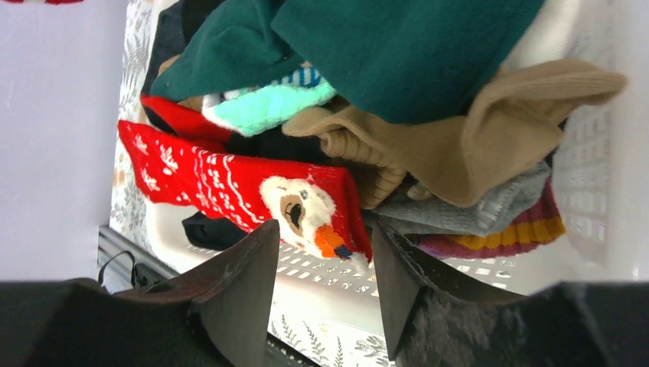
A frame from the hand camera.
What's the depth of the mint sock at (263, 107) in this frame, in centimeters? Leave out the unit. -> 17.6
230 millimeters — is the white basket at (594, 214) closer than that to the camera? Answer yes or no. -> Yes.
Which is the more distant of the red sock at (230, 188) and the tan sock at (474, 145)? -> red sock
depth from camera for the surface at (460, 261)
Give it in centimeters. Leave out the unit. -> 18.5
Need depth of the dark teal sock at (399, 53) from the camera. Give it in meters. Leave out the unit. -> 0.123
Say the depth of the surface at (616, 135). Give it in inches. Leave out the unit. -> 4.1
